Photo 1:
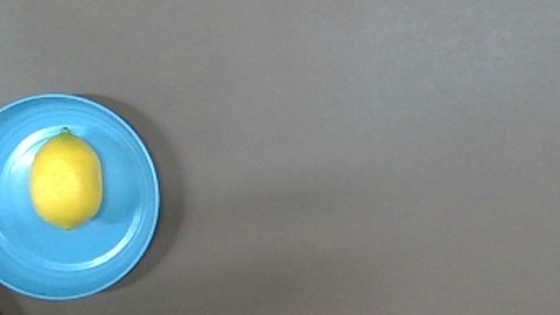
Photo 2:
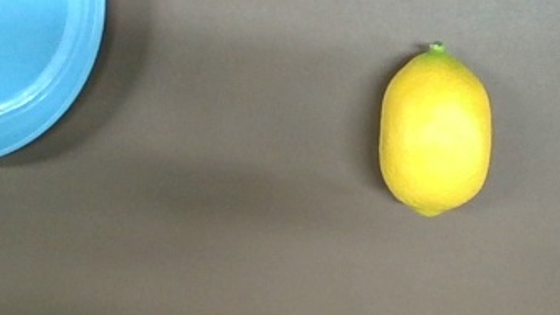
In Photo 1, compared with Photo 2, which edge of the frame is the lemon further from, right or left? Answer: right
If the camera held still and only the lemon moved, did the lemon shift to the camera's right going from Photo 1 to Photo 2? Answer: yes
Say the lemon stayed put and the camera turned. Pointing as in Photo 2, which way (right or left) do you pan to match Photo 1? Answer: right
